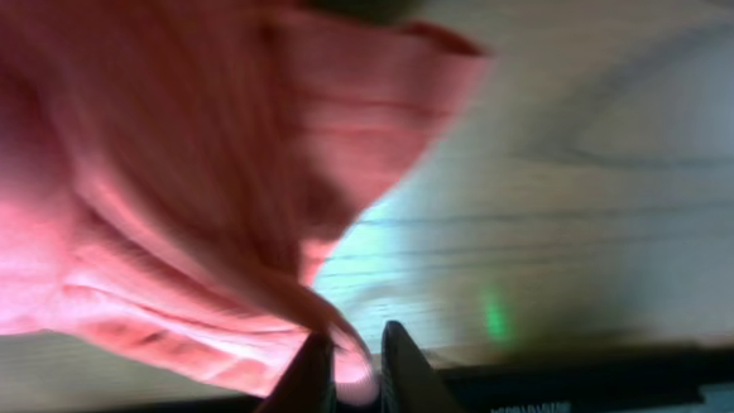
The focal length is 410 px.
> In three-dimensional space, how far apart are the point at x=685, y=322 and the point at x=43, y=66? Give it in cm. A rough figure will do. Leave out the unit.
29
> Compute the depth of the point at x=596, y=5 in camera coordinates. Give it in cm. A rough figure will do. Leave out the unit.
10
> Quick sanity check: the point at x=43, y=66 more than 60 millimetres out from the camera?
yes
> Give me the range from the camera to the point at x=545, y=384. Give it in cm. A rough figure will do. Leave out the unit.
24
